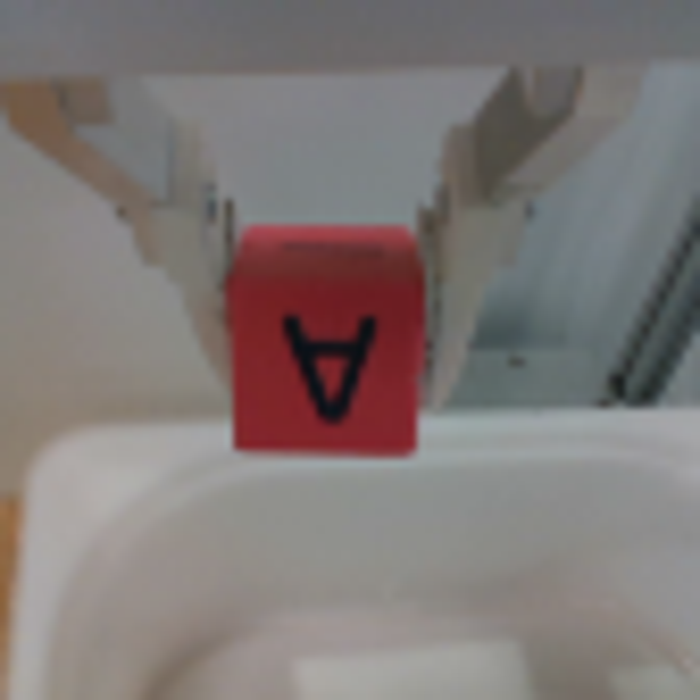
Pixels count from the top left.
### Give the depth of the surface at (362, 129) relative to the camera. Give it in cm.
30.6 centimeters.

### how much deeper in the frame is the surface at (562, 279) than the surface at (212, 454)
Give it in cm.
69.7 centimeters.

### How far is the surface at (604, 412) from me, looking through this camera (cm)?
37.1 centimeters.

### Could you estimate how far the surface at (570, 295) is from the camera (cm)?
103.7 centimeters.

### Can you measure the surface at (362, 129) to the surface at (287, 95) (cm)?
2.9 centimeters.

### Say the depth of the surface at (287, 95). Give it in cm.
29.2 centimeters.

### What's the camera depth reading for the surface at (479, 354) (cm)?
96.0 centimeters.

